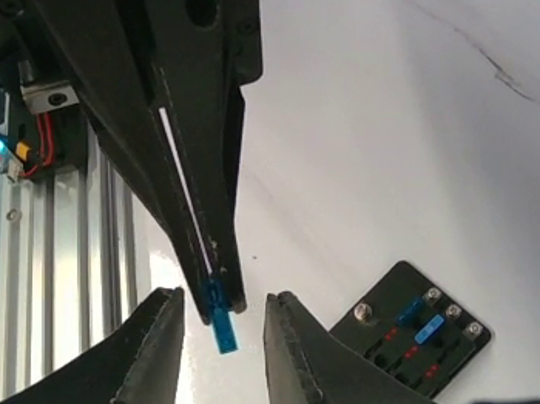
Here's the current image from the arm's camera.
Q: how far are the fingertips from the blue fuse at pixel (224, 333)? Roughly 0.016 meters.
